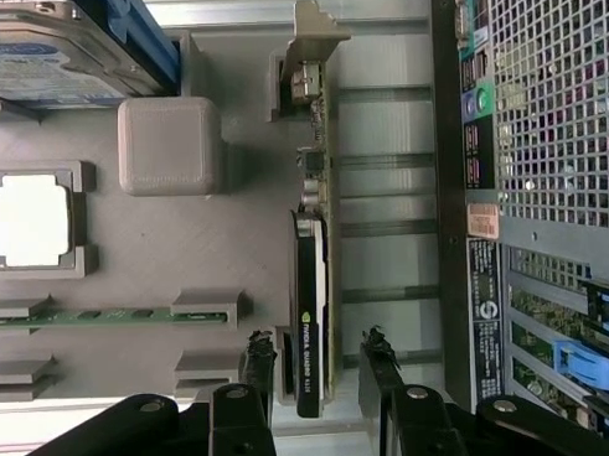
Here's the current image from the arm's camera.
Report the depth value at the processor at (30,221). 26.1 centimeters
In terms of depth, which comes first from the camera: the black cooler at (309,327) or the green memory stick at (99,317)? The black cooler
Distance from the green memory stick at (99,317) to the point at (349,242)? 14.7 centimeters
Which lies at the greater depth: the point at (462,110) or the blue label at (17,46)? The point at (462,110)
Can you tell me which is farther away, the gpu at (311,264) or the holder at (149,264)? The holder
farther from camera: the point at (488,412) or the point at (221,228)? The point at (221,228)
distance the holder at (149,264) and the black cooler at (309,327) 11.7 centimeters
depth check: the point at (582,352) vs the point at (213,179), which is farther The point at (582,352)
